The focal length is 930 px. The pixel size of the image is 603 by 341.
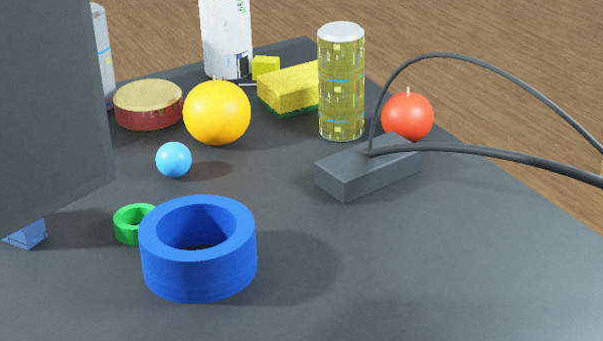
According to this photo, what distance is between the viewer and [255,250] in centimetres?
86.7

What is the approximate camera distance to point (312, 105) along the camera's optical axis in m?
1.15

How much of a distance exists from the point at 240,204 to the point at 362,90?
24.9 centimetres

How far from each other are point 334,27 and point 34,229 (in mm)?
393

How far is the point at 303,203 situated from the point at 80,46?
34.4 cm

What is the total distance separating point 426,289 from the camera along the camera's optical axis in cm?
85.0

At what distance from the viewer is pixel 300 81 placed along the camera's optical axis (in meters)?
1.15

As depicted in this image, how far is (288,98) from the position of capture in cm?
112.8

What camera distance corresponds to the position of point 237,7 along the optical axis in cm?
118.1

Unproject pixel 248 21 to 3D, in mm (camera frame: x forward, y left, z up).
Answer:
(1207, 70, 195)

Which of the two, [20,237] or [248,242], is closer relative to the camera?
[248,242]

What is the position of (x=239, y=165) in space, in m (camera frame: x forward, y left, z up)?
(1.047, 0.071, 0.006)

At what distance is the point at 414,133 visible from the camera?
1052 mm

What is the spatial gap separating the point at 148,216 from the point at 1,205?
0.635 feet

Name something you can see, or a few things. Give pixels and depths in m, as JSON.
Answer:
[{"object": "block", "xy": [264, 65], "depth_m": 1.220}, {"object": "ball", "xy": [173, 159], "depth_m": 1.003}, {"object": "can", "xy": [225, 29], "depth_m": 1.191}]

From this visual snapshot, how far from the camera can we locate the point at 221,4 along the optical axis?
117.3 centimetres
